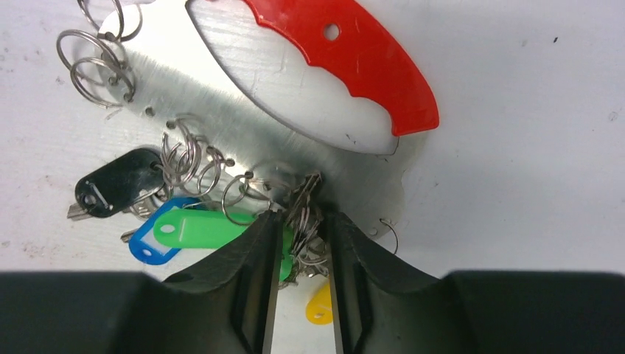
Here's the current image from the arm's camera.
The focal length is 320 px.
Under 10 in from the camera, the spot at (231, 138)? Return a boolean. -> true
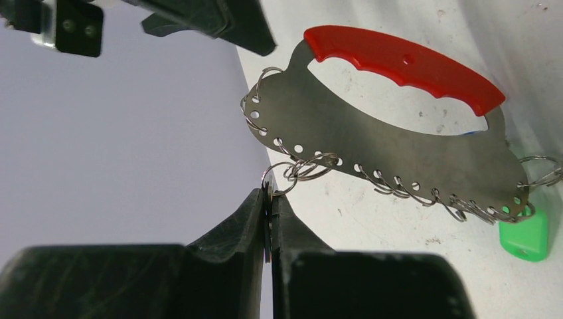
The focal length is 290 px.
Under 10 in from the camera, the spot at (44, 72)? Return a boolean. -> false
